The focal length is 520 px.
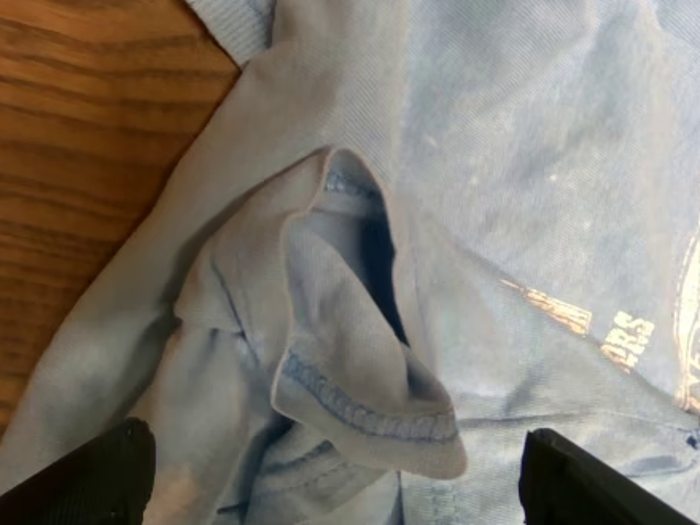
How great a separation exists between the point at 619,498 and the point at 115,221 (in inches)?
4.88

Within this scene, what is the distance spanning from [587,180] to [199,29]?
0.391 feet

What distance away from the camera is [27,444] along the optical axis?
0.417 ft

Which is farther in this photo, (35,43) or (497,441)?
(497,441)

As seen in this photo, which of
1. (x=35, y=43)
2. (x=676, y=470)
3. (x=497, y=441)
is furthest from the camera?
(x=676, y=470)

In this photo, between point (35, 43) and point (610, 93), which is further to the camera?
point (610, 93)

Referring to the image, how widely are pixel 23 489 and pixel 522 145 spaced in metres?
0.14

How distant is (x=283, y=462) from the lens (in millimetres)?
133

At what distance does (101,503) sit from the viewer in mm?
76

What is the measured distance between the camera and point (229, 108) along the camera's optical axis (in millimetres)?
130

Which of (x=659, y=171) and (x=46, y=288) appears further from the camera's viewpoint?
(x=659, y=171)

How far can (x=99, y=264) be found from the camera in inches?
5.26

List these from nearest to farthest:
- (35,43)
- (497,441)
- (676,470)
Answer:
(35,43) < (497,441) < (676,470)

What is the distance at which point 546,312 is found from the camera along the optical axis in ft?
0.52

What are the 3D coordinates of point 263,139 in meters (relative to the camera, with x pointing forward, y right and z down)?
(0.126, -0.021, -0.030)

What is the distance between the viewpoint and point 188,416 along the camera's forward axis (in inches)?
4.89

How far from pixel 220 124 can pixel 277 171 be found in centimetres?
1.9

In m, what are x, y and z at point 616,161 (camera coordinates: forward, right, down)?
(0.159, 0.082, -0.031)

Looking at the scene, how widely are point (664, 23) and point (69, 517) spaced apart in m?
0.19

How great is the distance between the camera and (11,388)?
0.13m

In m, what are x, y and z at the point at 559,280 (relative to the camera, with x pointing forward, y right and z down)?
(0.160, 0.065, 0.006)

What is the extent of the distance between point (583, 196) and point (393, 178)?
62mm

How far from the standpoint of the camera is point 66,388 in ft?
0.42
